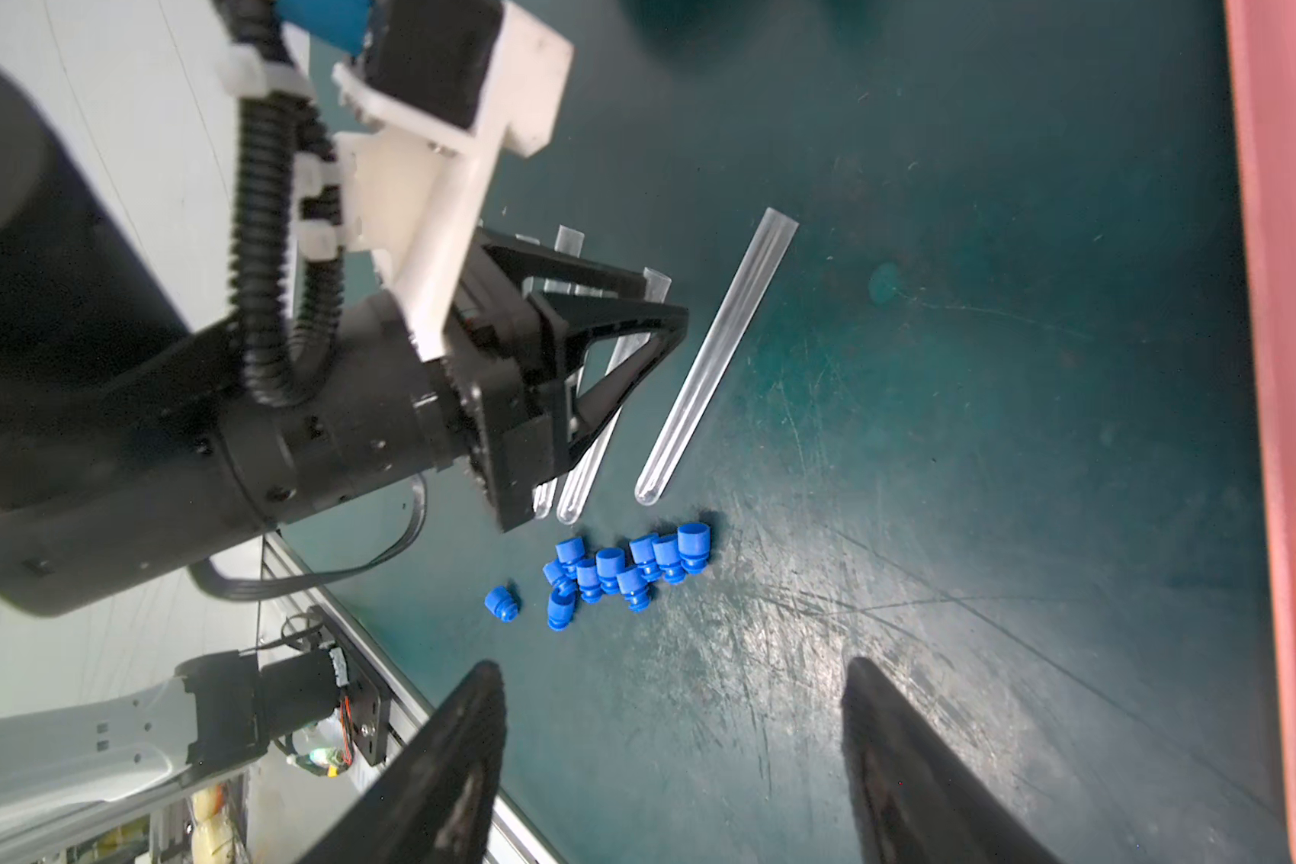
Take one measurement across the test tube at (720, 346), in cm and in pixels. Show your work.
Physical size ≈ 15.6 cm
Edges: (644, 505), (783, 215)
Apparent size = √((783 - 644)² + (505 - 215)²) = 322 px
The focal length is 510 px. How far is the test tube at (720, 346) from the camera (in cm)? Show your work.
Depth = focal length · physical size / apparent size = 510 · 15.6 / 322 = 24.7 cm
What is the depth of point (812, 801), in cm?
22.1
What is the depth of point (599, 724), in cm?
30.2
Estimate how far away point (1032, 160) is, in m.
0.181
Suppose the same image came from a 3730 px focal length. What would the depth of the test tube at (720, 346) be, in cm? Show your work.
Depth = focal length · physical size / apparent size = 3730 · 15.6 / 322 = 180.7 cm
